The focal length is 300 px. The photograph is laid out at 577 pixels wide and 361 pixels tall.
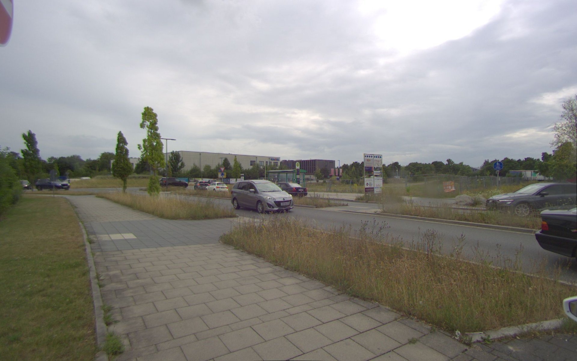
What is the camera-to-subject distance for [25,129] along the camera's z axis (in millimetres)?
37324

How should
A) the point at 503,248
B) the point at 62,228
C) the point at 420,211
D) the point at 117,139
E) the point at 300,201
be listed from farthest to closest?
the point at 117,139 → the point at 300,201 → the point at 420,211 → the point at 62,228 → the point at 503,248

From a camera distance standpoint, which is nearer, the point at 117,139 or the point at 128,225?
the point at 128,225

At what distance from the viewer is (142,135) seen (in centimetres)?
1824

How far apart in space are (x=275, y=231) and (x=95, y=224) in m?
6.34

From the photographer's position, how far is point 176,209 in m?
12.5

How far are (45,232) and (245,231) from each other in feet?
17.3

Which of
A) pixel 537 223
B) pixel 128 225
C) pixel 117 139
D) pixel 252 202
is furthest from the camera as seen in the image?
pixel 117 139

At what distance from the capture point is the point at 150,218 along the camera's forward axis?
11.4 meters

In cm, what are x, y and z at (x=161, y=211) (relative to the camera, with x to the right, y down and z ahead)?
(-552, 119, 1264)

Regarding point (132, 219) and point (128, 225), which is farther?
point (132, 219)

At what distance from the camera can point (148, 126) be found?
1874 cm

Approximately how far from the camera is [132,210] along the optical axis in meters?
14.4

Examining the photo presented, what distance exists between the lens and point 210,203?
45.8 ft

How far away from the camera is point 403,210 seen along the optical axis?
12558 mm

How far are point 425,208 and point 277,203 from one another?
6.81 metres

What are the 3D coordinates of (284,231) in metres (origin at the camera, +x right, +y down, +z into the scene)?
(-0.16, 1.18, 7.41)

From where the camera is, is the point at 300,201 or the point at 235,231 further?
the point at 300,201

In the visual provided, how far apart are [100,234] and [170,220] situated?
3095 millimetres

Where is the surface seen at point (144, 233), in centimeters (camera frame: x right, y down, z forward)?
(-414, 138, 837)

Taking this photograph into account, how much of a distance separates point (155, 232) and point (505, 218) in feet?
35.5

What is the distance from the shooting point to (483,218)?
9.91 meters

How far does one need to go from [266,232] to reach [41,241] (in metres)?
5.13
